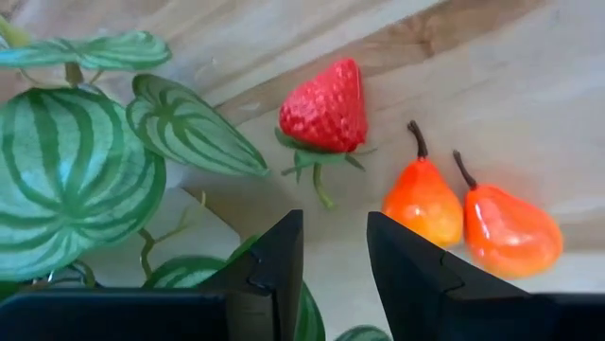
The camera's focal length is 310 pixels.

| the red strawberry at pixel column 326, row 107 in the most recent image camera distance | 0.104 metres |
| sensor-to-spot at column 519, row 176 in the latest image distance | 0.123 metres |
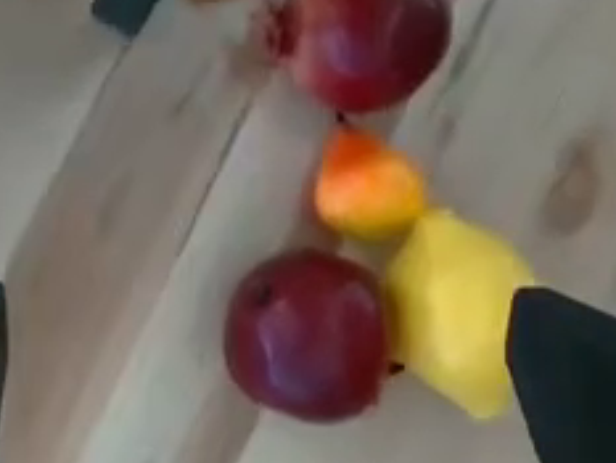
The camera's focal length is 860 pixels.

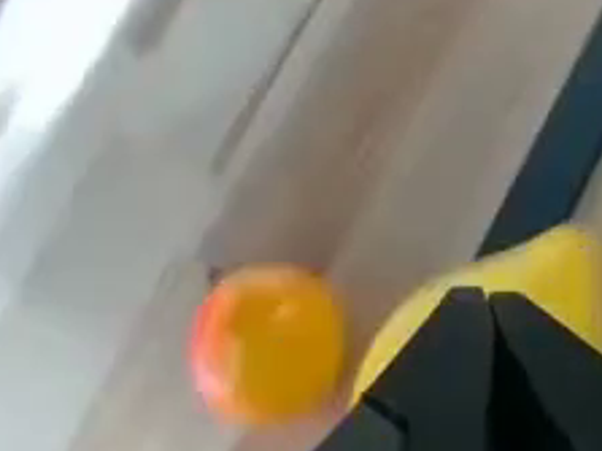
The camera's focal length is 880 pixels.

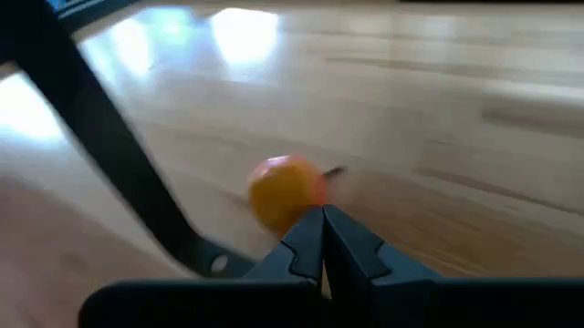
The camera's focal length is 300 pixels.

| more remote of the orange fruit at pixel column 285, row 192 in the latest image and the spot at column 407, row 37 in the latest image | the spot at column 407, row 37 in the latest image |
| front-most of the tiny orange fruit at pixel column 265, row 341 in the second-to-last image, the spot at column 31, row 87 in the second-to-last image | the tiny orange fruit at pixel column 265, row 341 in the second-to-last image |
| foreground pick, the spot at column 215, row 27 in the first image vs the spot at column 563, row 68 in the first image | the spot at column 563, row 68 in the first image |
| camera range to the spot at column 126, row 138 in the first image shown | 0.092 metres |
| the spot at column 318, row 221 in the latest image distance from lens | 0.088 metres |
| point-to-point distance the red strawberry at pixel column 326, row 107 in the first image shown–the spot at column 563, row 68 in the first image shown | 0.079 metres |
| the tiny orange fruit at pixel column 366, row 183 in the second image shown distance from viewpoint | 0.251 metres |
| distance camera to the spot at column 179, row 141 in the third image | 0.248 metres |
